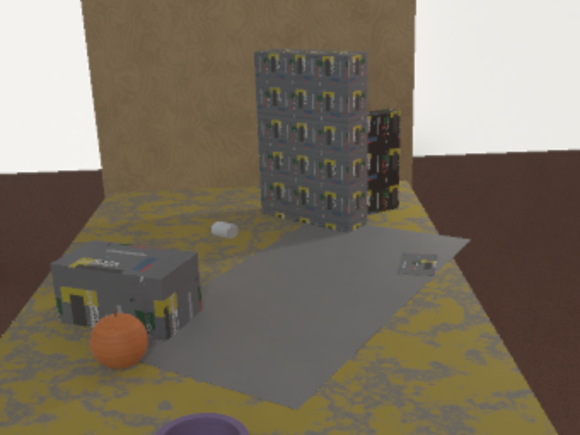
Does the camera see the box at pixel (313, 135) from a shorter distance than the spot at (185, 260)? Return JSON.
=> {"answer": false}
Does the camera see the spot at (181, 319) from a shorter distance than the card at pixel (418, 265)? Return JSON.
=> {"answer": true}
Does the camera see the spot at (132, 277) from a shorter distance than the spot at (231, 171)? Return JSON.
=> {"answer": true}
How far is the spot at (292, 190) from where the picture was taken in feet? Round it. Return JSON.
=> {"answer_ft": 4}
The spot at (357, 99) is how far from the camera in feet? Round it. Return JSON.
=> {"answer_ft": 4}
